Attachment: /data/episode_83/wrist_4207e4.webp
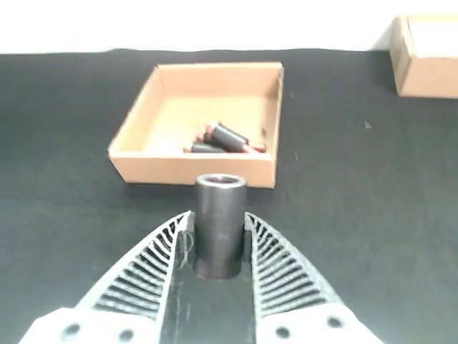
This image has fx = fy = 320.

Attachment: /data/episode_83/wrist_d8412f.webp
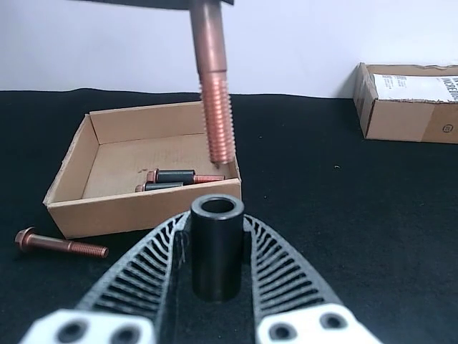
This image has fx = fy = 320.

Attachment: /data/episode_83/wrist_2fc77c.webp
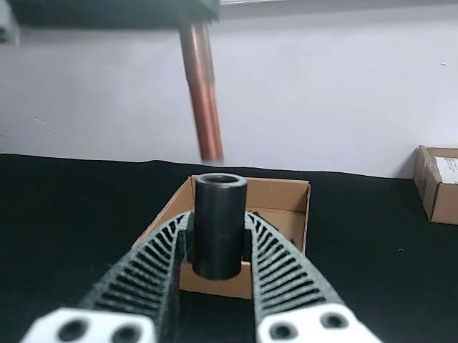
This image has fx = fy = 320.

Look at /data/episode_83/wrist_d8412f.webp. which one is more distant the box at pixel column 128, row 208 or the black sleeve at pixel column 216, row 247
the box

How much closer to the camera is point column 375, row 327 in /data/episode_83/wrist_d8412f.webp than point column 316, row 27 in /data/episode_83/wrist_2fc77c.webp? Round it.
21 centimetres

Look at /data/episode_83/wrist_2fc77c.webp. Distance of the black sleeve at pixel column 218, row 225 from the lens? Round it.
12 centimetres

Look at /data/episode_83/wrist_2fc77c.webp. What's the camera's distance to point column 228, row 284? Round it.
29 centimetres

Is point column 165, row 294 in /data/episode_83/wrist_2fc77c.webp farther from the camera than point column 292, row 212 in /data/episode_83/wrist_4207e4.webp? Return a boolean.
false

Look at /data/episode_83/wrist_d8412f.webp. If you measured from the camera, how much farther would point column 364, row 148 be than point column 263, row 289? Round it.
28 centimetres

